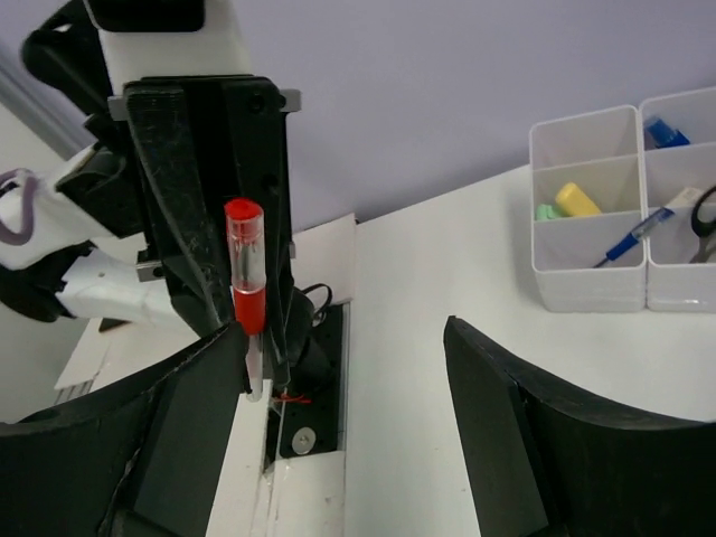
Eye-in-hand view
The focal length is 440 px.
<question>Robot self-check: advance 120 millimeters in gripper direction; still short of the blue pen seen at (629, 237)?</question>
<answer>yes</answer>
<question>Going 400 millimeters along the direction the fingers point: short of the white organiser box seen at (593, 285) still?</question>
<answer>no</answer>
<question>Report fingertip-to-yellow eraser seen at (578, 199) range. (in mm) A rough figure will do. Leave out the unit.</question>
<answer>346</answer>
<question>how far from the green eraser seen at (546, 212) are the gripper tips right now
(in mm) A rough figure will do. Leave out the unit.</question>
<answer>353</answer>
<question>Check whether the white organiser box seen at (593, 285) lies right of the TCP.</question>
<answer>yes</answer>
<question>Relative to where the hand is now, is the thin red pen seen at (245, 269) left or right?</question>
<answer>left</answer>
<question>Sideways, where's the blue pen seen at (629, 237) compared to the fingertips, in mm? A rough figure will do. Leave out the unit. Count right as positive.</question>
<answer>+240</answer>
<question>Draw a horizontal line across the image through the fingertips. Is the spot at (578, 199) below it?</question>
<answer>no</answer>
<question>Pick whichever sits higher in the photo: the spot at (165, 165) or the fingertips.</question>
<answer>the spot at (165, 165)</answer>
